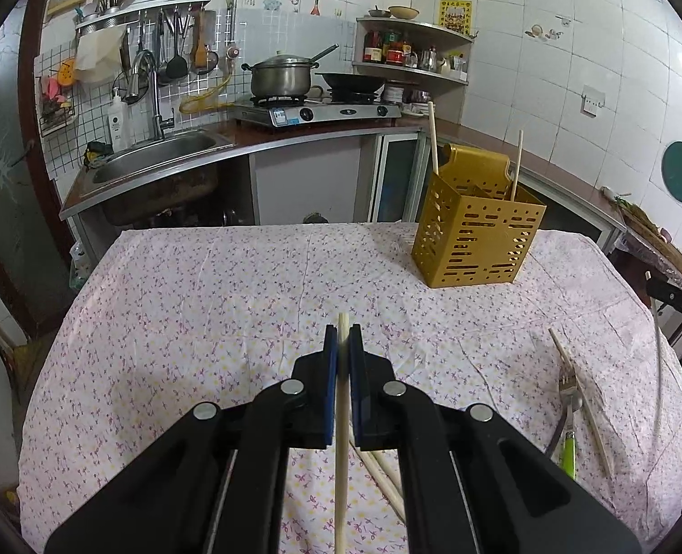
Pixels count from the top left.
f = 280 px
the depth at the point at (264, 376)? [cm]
Depth: 23.5cm.

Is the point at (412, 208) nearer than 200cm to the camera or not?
Yes.

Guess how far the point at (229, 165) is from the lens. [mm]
The depth is 856mm.

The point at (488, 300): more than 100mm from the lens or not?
Yes.

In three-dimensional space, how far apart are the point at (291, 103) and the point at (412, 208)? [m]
Somewhere around 0.898m.

